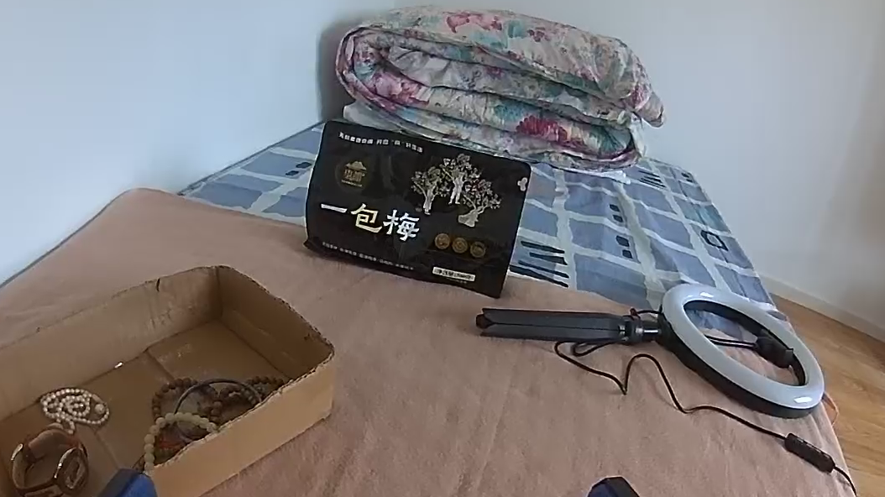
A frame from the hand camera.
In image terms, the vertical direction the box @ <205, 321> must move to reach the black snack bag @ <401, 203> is up.
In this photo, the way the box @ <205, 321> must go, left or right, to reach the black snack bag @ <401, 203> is right.
